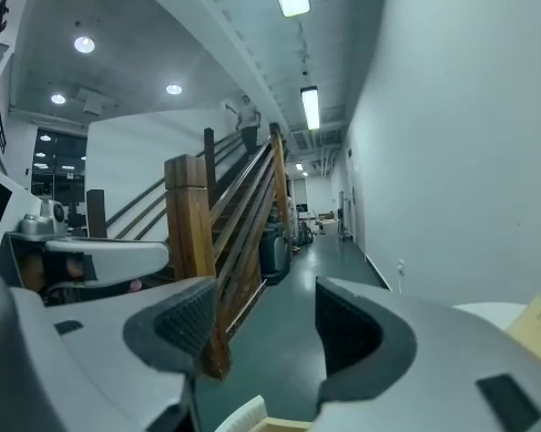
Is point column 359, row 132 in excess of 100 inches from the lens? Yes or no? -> No
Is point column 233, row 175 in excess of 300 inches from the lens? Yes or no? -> No
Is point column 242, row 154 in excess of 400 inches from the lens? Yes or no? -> No
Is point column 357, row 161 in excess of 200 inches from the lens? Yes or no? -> No
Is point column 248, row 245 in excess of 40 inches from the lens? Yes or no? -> Yes
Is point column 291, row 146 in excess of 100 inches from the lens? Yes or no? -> Yes
